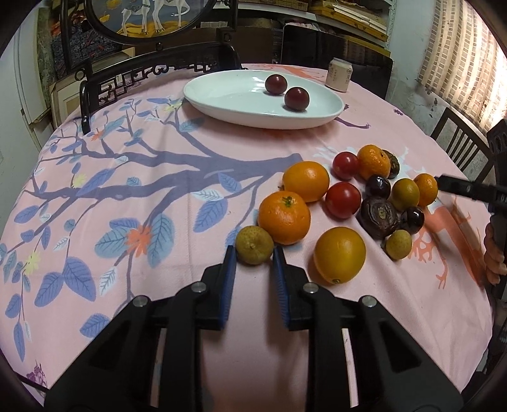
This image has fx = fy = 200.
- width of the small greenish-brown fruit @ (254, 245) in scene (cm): 2.4
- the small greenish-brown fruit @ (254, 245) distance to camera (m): 0.117
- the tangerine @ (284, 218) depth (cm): 12.1
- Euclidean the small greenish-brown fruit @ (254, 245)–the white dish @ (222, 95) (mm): 284
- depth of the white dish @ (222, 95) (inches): 11.8
